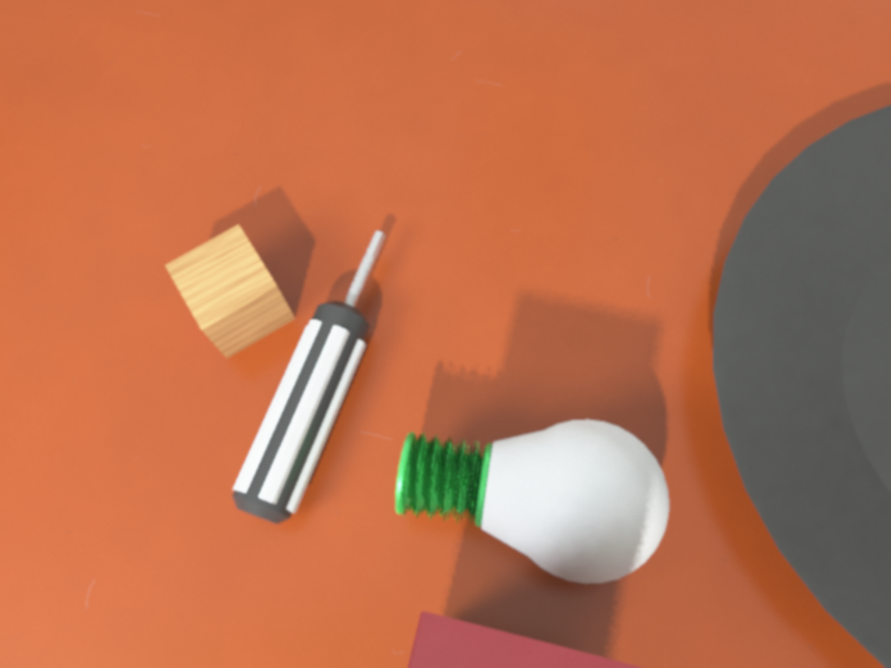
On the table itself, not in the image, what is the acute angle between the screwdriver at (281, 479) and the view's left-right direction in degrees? 70
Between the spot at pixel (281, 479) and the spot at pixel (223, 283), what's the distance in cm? 6.8
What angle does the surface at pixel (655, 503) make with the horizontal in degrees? 47
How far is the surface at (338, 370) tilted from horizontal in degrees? 53
